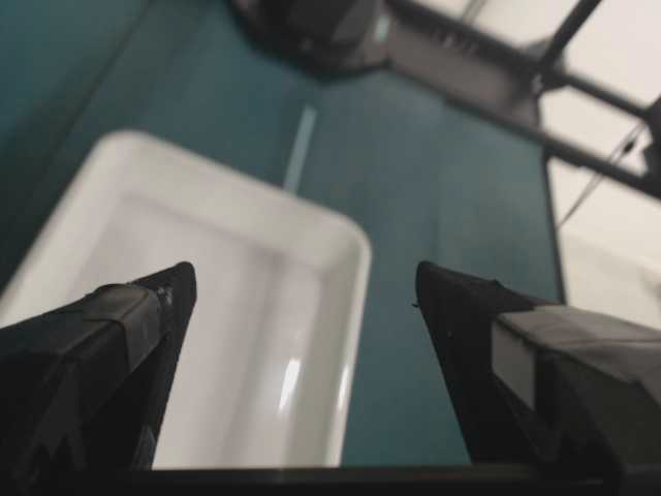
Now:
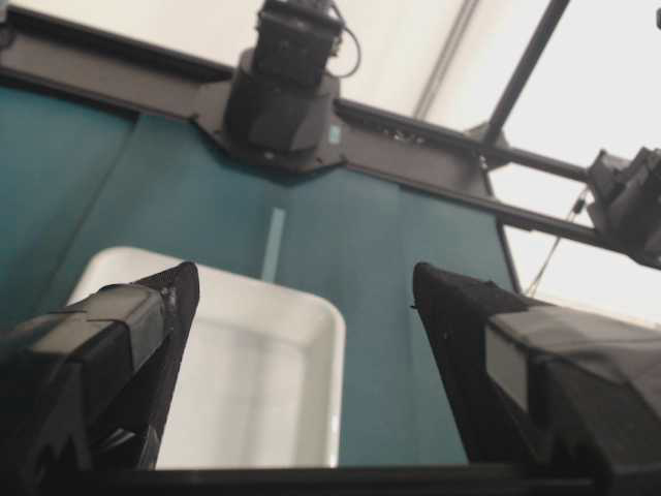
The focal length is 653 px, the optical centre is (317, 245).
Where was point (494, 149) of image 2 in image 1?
[551, 70]
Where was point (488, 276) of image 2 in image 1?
[526, 214]
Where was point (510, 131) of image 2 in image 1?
[573, 52]
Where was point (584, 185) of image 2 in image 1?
[641, 123]
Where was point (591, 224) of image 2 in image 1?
[644, 168]
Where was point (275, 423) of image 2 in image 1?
[281, 353]
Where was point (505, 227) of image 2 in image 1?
[551, 159]
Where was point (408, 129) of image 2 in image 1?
[461, 34]
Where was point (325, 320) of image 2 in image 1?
[349, 249]
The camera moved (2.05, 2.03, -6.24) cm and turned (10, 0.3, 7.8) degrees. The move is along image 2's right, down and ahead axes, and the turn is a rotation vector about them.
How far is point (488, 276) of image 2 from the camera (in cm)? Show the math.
In image 1: (526, 214)
Lens distortion: small
With the camera's turn undone = (526, 214) rotated by (-10, -0.3, -7.8) degrees = (525, 300)
Shift in x = 525 - 488 = 37 px
Pixels from centre = 525 - 317 = 208 px
Depth = (focal length * move right - pixels from centre * move ahead) / shift = (653 * 2.05 - 208 * (-6.24)) / 37 = (1338.65 - (-1297.92)) / 37 = 2636.57 / 37 = 71.3 cm
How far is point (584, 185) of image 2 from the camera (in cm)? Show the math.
In image 1: (641, 123)
Lens distortion: small
With the camera's turn undone = (641, 123) rotated by (-10, -0.3, -7.8) degrees = (618, 197)
Shift in x = 618 - 584 = 34 px
Pixels from centre = 618 - 317 = 301 px
Depth = (focal length * move right - pixels from centre * move ahead) / shift = (653 * 2.05 - 301 * (-6.24)) / 34 = (1338.65 - (-1878.24)) / 34 = 3216.89 / 34 = 94.6 cm
